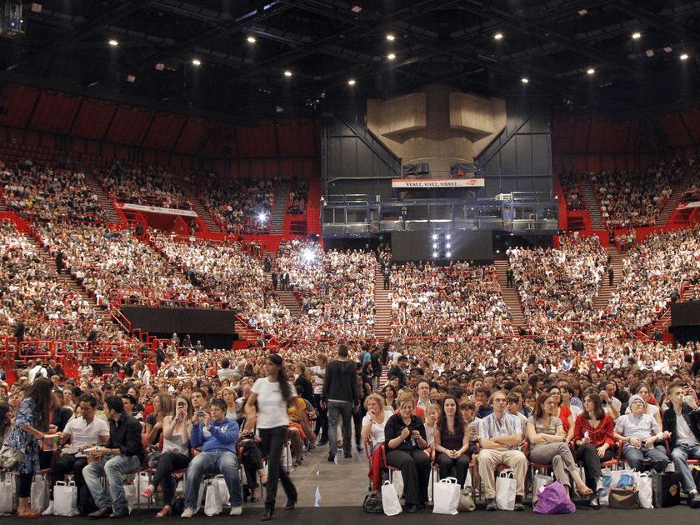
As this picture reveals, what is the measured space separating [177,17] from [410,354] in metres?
17.7

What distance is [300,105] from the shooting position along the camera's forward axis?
4607cm

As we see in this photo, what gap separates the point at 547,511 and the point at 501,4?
1021 inches

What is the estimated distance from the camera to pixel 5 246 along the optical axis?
98.3 feet

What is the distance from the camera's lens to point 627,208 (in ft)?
140

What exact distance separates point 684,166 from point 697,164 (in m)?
1.00

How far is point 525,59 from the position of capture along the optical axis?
1491 inches

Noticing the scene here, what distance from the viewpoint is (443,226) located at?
131 ft

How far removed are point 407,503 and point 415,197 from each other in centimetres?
3284

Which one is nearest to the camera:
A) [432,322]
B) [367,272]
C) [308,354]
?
[308,354]

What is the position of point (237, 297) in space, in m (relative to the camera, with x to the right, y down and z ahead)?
(-4.55, 1.41, 35.24)

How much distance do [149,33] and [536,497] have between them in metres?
29.3

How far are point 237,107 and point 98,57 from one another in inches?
356

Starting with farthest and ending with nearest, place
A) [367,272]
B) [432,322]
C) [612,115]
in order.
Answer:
[612,115] → [367,272] → [432,322]

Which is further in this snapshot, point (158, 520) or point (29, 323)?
point (29, 323)

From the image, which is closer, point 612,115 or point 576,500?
point 576,500

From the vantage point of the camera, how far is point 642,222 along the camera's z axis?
41390 millimetres

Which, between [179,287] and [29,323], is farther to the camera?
[179,287]

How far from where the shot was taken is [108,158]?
43067mm

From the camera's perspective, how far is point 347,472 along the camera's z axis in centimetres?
1226

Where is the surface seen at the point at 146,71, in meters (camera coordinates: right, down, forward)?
(-9.56, -9.00, 41.00)

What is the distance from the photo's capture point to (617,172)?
150 feet

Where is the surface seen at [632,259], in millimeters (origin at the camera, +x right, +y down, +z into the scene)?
(12693, -131, 37752)
